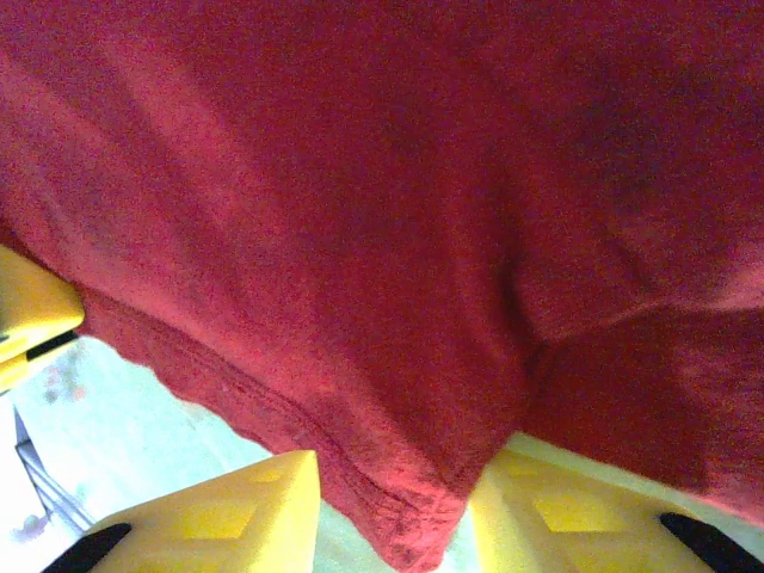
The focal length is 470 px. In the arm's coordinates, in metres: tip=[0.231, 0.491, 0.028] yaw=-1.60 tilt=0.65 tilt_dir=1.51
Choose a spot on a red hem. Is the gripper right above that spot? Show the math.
Red hem: at (412, 525)
Where the gripper would land: (406, 456)
Error right in the picture ≈ 0.002 m
Error up in the picture ≈ -0.019 m
Picture right, in the arm's axes = (cos(yaw), sin(yaw)) = (cos(-1.60), sin(-1.60)) = (-0.029, -1.000)
Picture up, in the arm's axes = (-sin(yaw), cos(yaw)) = (1.000, -0.029)
Move = error right × picture right + error up × picture up = 0.002 × (-0.029, -1.000) + (-0.019) × (1.000, -0.029) = (-0.019, -0.001) m
Target = tip + move = (0.231, 0.491) + (-0.019, -0.001) = (0.212, 0.490) m
Distance to move = √((-0.019)² + (-0.001)²) = 0.019 m
Lined up (within 0.02 m)? 0.019 < 0.02, so yes
